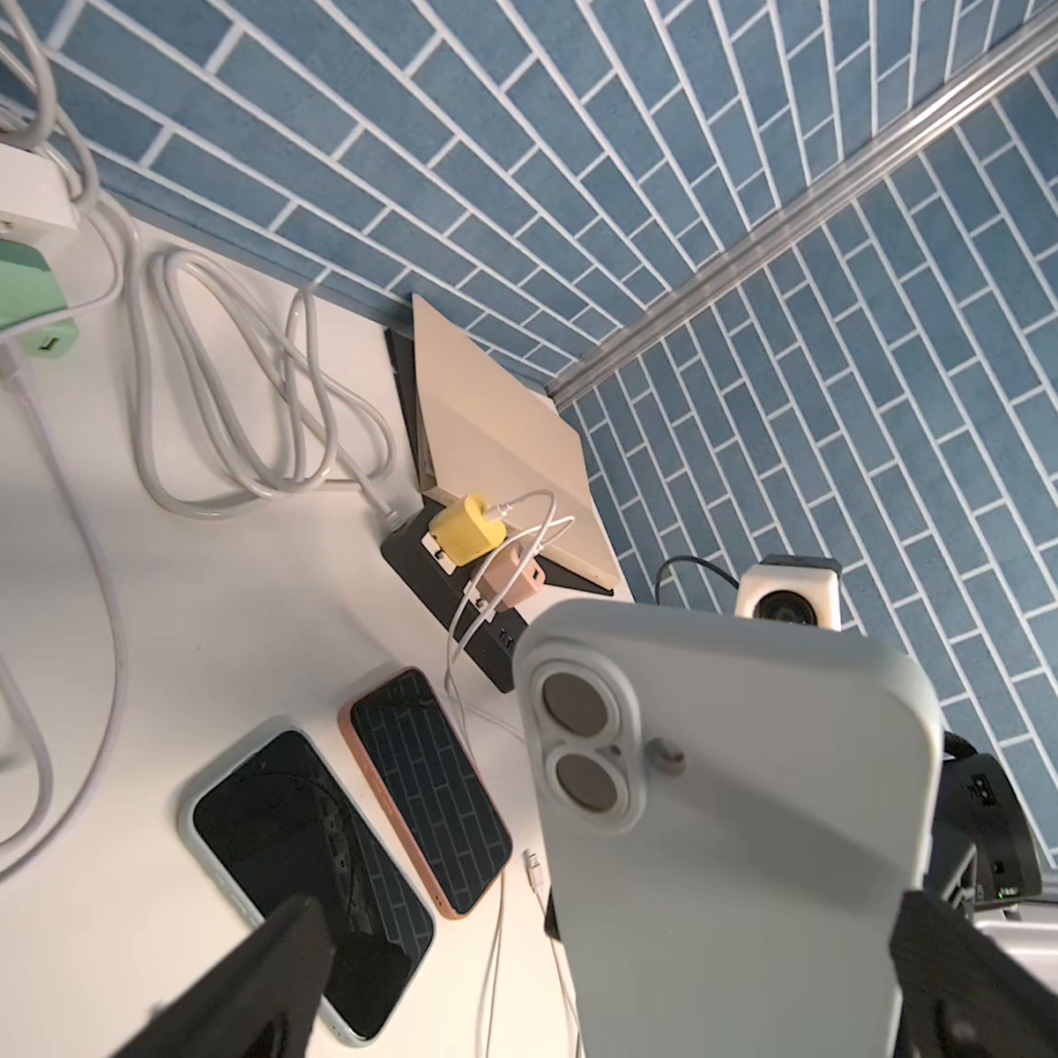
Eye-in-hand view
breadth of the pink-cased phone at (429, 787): 6 centimetres
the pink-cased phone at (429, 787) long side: 14 centimetres
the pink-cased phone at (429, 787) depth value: 39 centimetres
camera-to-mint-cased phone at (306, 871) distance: 31 centimetres
